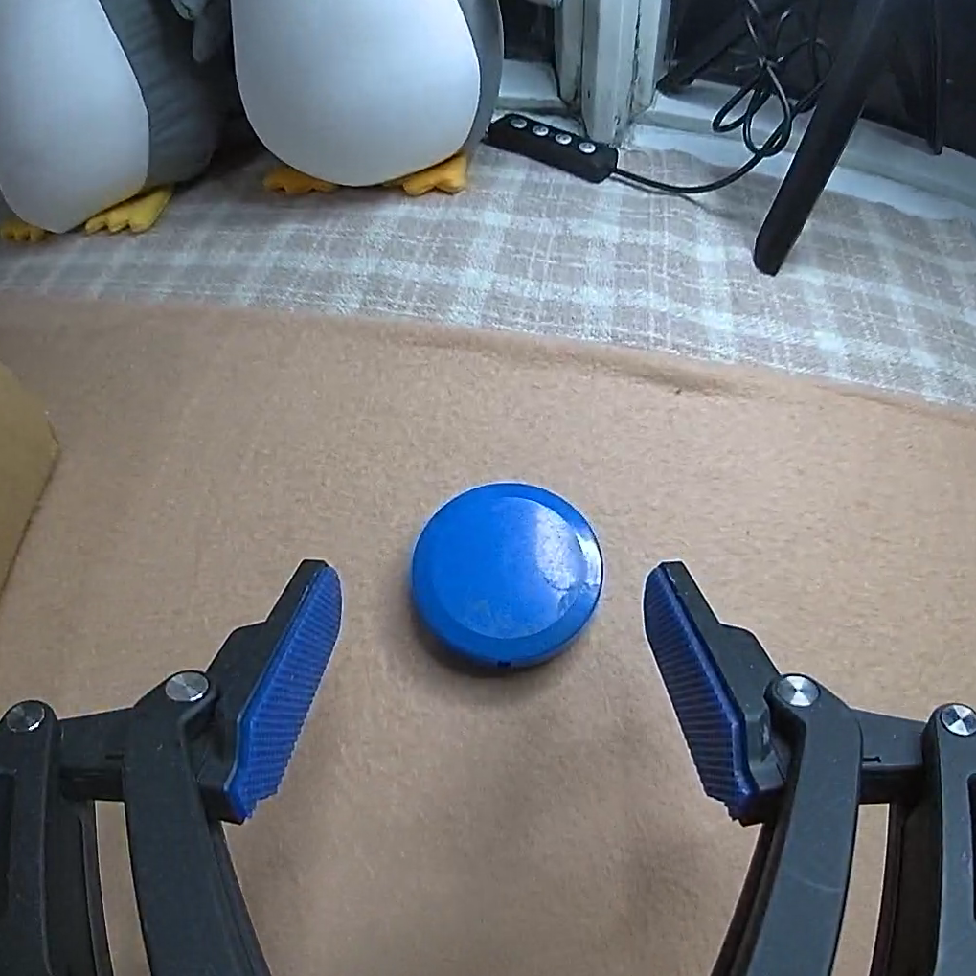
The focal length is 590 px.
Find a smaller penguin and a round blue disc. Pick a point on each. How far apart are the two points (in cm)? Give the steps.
Smaller penguin: pixel (64, 44), depth ≈ 18.9 cm
Round blue disc: pixel (506, 558), depth ≈ 15.0 cm
Difference across the image ≈ 30.7 cm
Depth difference = 18.9 - 15.0 = 3.9 cm
Total distance = √(difference across the image² + depth difference²) = √(30.7² + 3.9²) = 30.9 cm
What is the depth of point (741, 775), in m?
0.063
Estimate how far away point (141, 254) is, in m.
0.259
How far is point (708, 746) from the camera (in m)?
0.076
